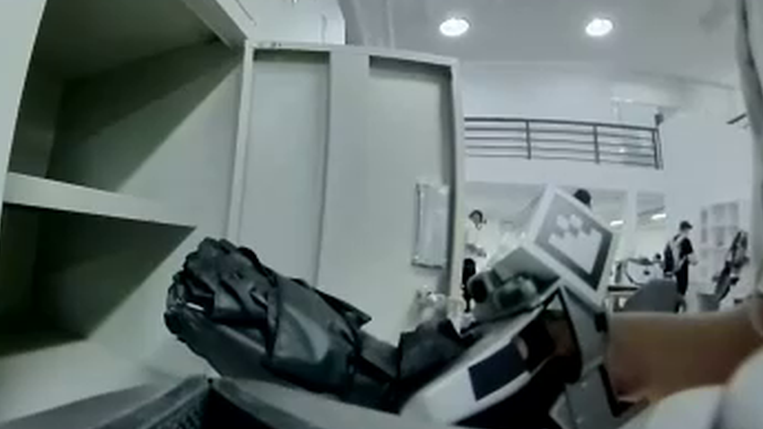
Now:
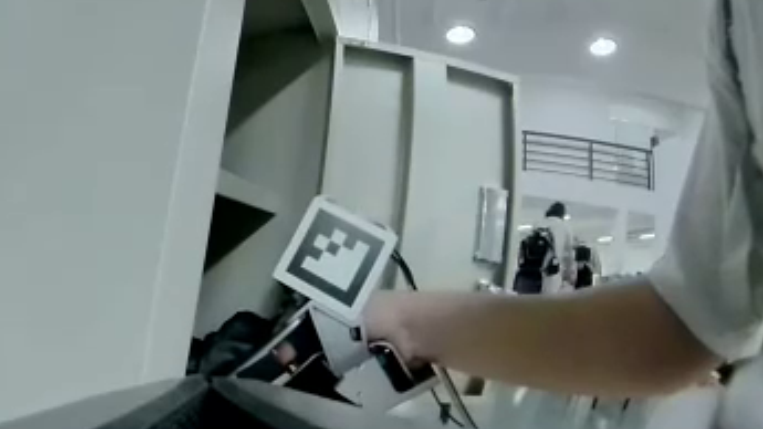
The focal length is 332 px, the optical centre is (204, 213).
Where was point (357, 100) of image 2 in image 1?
[270, 104]
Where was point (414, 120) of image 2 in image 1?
[332, 118]
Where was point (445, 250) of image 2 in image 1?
[377, 257]
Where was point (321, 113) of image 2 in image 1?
[232, 121]
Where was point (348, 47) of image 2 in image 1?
[258, 50]
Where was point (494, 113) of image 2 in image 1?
[430, 102]
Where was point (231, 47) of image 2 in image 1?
[8, 86]
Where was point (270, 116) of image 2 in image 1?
[190, 128]
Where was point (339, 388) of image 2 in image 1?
hidden
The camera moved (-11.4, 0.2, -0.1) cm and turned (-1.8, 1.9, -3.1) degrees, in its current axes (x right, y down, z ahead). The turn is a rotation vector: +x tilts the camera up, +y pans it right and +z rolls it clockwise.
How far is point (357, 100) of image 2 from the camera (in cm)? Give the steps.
In image 1: (270, 104)
Lens distortion: too large to triangulate
Estimated depth ≈ 37.2 cm
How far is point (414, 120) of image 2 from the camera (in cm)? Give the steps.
In image 1: (332, 118)
Lens distortion: too large to triangulate
Estimated depth ≈ 35.1 cm
